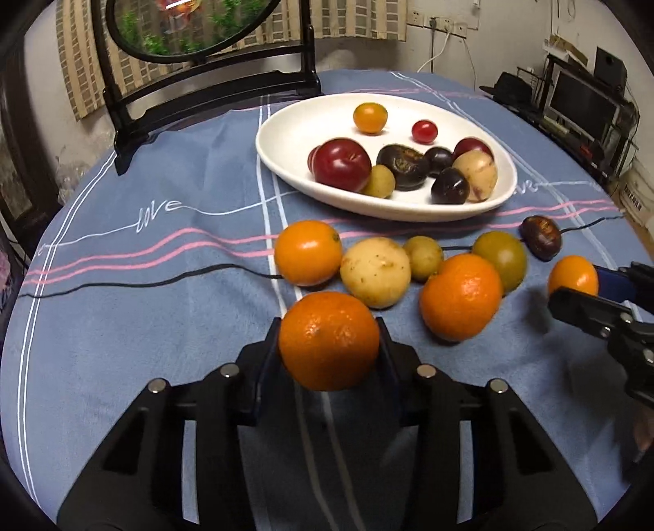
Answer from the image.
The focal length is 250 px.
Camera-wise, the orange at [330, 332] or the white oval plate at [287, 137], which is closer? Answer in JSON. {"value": "orange"}
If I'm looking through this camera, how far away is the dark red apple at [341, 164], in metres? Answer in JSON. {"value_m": 0.145}
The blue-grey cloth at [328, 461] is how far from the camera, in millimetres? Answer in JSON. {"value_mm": 87}
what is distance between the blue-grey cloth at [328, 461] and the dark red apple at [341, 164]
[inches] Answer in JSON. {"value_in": 6.3}
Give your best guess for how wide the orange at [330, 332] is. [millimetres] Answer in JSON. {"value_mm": 41}
